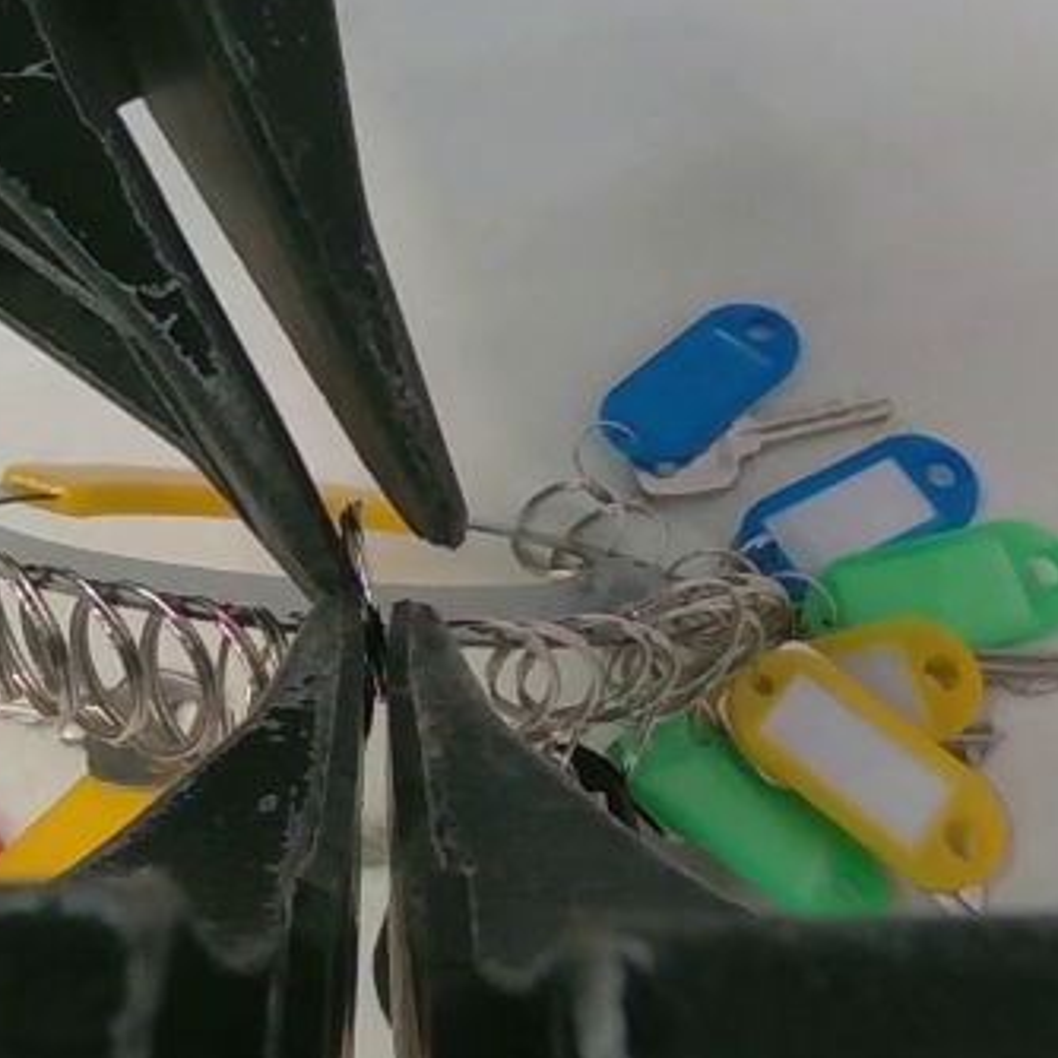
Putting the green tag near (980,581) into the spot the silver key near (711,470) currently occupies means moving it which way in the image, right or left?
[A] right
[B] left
B

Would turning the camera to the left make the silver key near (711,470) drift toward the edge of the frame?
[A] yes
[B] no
A

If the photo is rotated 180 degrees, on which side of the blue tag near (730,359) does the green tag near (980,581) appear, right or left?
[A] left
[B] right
A

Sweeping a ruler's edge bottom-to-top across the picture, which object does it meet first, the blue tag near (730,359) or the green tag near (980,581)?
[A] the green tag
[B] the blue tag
A

